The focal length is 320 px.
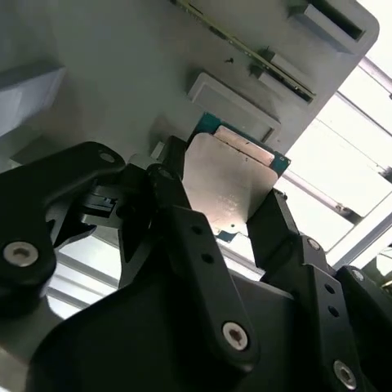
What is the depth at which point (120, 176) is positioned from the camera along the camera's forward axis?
111 millimetres

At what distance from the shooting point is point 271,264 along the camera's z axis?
0.424ft

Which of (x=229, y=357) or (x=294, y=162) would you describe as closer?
(x=229, y=357)

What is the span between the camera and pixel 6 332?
0.194 ft

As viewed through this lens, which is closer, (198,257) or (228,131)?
(198,257)

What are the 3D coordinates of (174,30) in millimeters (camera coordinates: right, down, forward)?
(-11, -91, 176)

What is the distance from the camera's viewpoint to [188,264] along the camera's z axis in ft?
0.251

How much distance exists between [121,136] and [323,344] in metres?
0.170

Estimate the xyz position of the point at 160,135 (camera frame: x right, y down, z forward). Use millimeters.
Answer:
(-22, -38, 205)

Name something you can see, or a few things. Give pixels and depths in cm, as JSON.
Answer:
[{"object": "cpu", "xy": [231, 184], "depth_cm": 14.7}]

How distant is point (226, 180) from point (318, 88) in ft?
0.303

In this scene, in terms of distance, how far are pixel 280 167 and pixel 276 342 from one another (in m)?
0.086

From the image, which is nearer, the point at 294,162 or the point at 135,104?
the point at 135,104

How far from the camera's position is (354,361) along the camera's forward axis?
72 millimetres

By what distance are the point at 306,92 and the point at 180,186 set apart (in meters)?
0.096

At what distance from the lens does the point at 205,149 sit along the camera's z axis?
0.139 meters

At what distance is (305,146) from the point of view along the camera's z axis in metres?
0.214

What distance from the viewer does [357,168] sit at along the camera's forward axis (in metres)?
0.222
